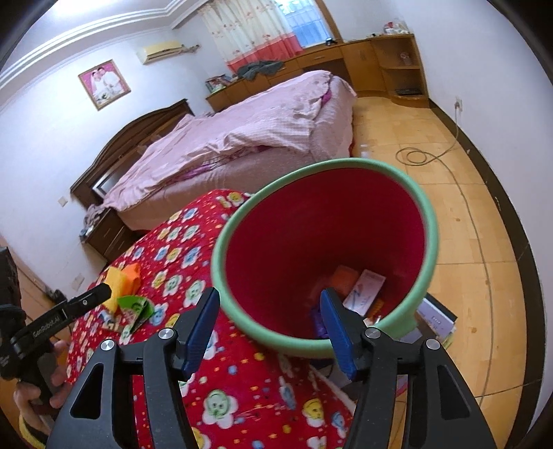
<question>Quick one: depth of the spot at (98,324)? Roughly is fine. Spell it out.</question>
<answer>Thirty-one centimetres</answer>
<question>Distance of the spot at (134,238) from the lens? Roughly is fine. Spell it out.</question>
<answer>One hundred seventy-eight centimetres</answer>
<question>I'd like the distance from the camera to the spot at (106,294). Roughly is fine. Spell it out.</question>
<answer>Seventeen centimetres</answer>
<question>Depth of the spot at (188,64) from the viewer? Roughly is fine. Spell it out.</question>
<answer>Two hundred fifty-three centimetres</answer>
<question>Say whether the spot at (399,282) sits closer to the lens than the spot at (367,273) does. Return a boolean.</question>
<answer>True</answer>
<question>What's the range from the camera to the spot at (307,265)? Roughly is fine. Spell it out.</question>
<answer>Thirty-nine centimetres</answer>
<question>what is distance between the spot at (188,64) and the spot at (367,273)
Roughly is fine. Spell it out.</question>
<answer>Four hundred centimetres</answer>
